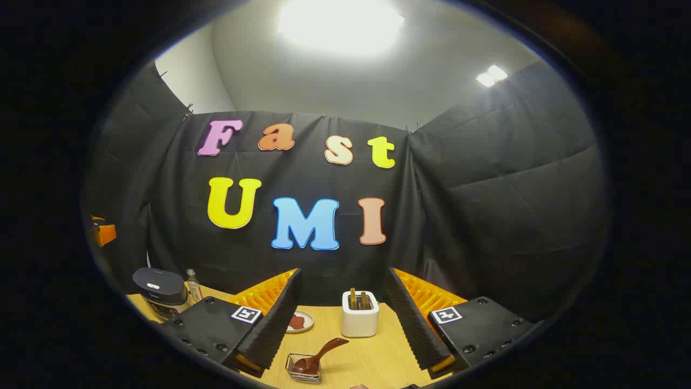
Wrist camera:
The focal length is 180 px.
Query: How far back from the lens is the chopstick holder at (360,314) (mm)?
Result: about 408 millimetres
Query: What's the distance to the point at (400,196) from the camera position (mm)?
Result: about 1088 millimetres
Query: Check whether the distance from the camera to the point at (406,106) exceeds 1000 millimetres. (yes/no)
Result: yes
Query: Q: distance between the chopstick holder at (360,314) and the point at (373,102) (mm)?
Result: about 2906 millimetres
Query: How far back from the lens is the point at (373,102) (mm)?
Result: about 2361 millimetres
